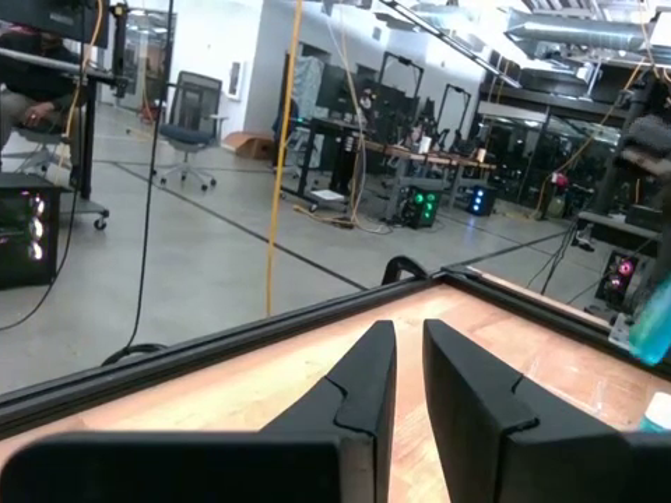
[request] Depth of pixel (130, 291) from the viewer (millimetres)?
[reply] 2298 mm, roughly.
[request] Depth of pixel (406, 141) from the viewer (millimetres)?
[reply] 4770 mm, roughly.
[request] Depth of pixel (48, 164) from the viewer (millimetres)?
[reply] 3035 mm, roughly.
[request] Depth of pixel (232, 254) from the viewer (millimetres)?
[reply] 3040 mm, roughly.
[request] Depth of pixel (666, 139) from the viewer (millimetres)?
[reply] 308 mm, roughly.
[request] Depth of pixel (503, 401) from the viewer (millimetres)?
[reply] 64 mm, roughly.
